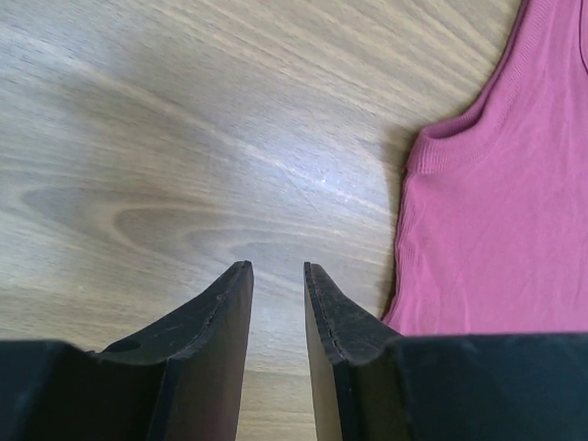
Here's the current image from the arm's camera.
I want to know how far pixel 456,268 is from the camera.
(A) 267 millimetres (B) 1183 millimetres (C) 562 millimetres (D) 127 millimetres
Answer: A
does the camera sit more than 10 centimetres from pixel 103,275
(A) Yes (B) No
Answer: A
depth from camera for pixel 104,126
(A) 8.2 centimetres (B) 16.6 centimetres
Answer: B
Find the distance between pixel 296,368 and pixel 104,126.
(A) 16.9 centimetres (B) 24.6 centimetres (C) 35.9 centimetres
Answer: A
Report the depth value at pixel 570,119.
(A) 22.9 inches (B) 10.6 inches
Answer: B
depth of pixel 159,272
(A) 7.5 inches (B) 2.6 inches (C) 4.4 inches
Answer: A
